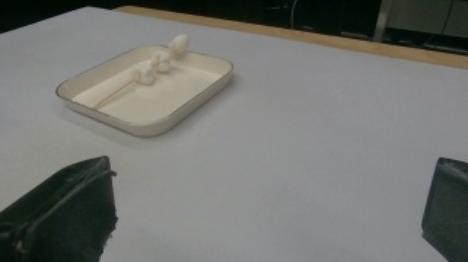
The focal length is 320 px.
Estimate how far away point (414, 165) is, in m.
0.242
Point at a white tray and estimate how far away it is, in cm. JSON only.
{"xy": [145, 109], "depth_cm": 32.1}
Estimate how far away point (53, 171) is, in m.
0.256
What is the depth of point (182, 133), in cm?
28.9
